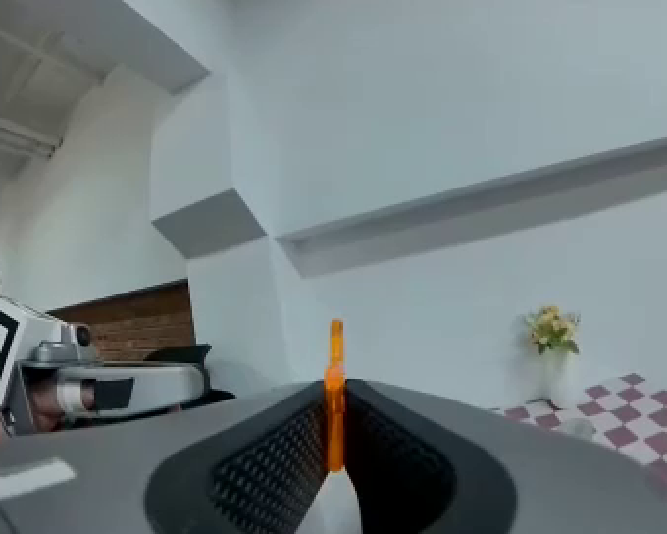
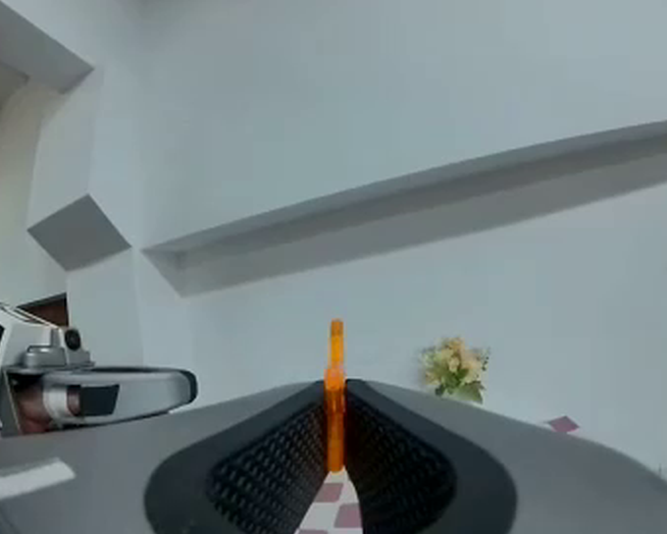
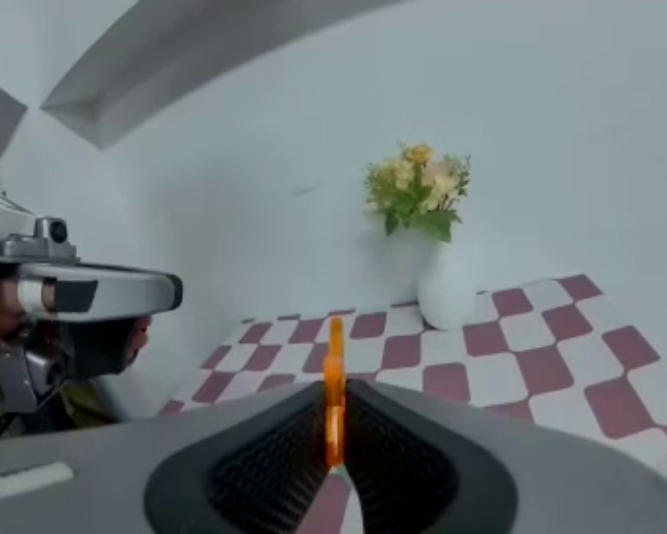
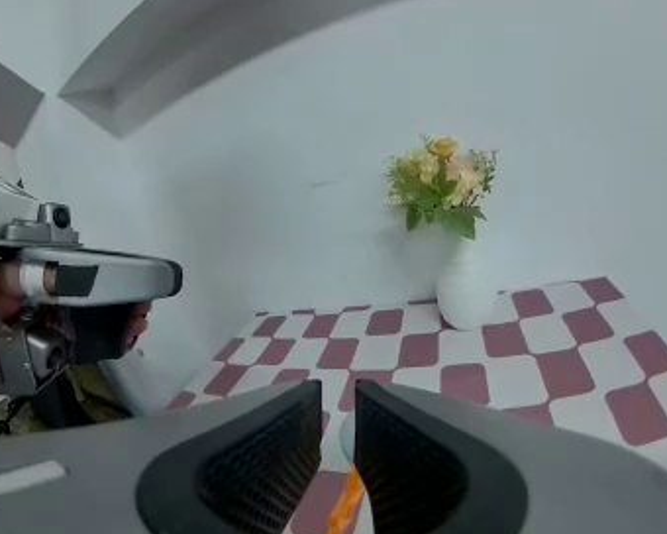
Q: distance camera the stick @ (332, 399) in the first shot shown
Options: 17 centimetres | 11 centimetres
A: 11 centimetres
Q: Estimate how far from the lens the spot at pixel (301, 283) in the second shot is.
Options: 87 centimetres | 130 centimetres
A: 87 centimetres
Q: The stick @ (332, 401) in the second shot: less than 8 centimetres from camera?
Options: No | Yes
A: No
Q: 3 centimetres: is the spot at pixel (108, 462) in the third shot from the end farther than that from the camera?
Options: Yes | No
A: Yes
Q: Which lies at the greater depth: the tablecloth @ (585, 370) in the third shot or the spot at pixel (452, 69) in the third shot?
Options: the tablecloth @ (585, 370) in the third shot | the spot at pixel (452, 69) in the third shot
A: the spot at pixel (452, 69) in the third shot
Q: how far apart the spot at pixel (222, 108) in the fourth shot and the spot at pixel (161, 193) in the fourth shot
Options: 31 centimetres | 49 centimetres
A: 31 centimetres
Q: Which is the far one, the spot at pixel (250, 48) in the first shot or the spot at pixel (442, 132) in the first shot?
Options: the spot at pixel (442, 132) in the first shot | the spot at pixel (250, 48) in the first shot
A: the spot at pixel (250, 48) in the first shot
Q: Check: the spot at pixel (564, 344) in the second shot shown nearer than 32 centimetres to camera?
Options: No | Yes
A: No
